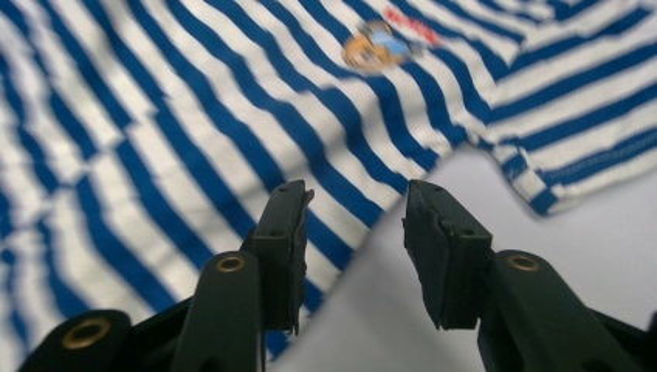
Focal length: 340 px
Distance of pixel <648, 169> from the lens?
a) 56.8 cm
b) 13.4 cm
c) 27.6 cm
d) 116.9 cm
b

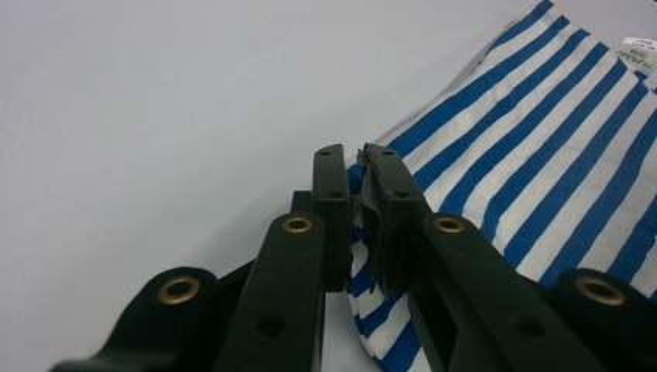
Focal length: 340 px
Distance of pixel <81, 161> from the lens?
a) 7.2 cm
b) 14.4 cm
b

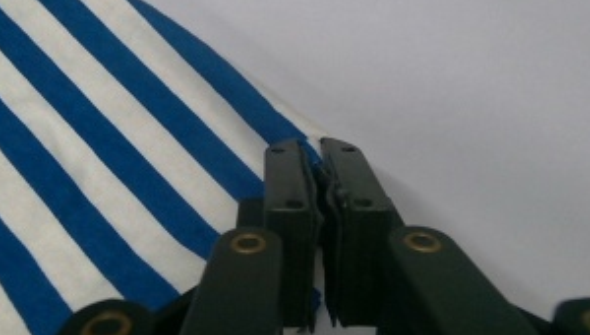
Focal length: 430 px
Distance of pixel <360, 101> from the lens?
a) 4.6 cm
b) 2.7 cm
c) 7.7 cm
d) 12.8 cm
d

